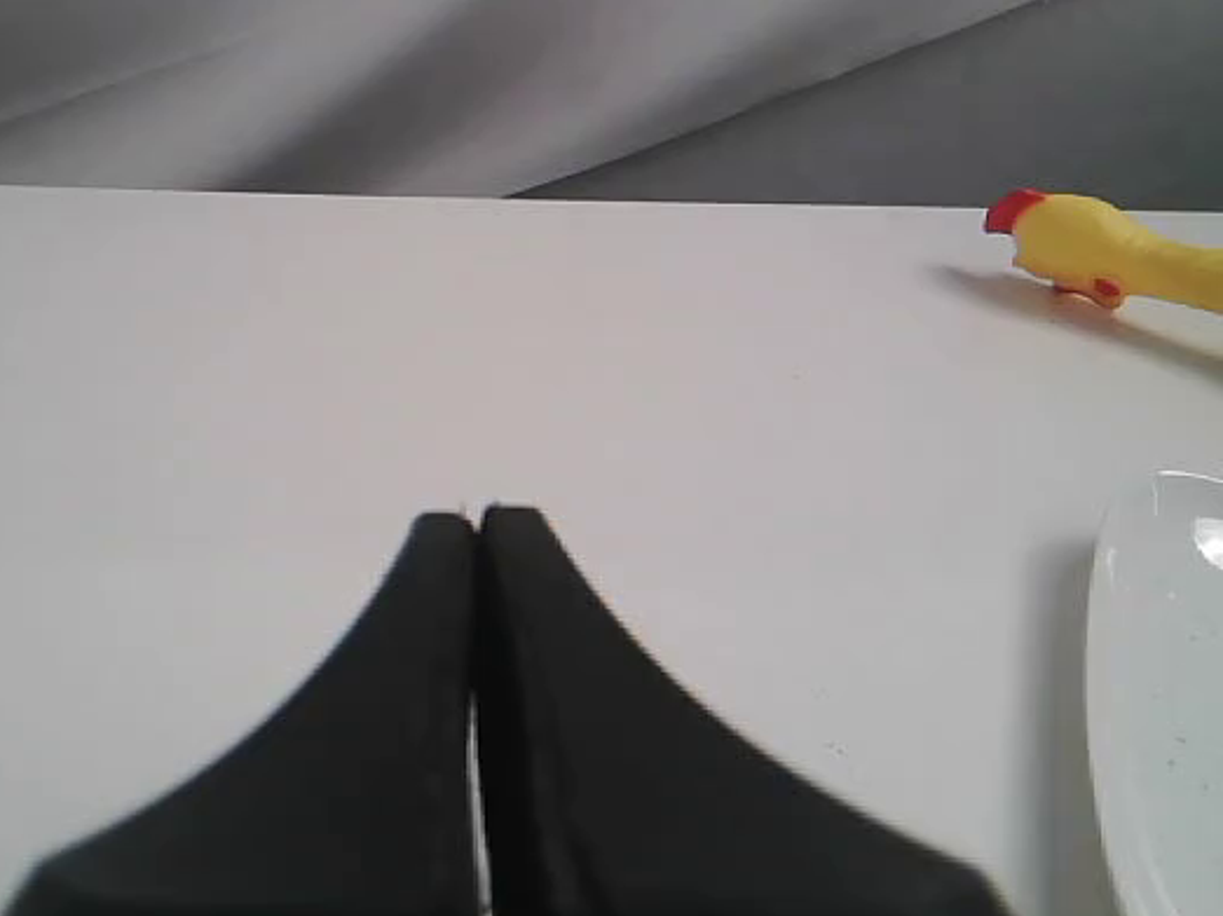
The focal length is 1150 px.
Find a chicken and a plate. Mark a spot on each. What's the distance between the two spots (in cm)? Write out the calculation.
Chicken: at (1085, 244), depth: about 51.1 cm
Plate: at (1158, 565), depth: about 37.7 cm
Offset in the image plane: about 12.4 cm
Depth offset = 51.1 - 37.7 = 13.4 cm
Distance = sqrt(offset in the image plane^2 + depth offset^2) = sqrt(12.4^2 + 13.4^2) = 18.3 cm
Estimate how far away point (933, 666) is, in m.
0.344
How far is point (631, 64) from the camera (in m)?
0.778
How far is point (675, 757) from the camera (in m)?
0.070
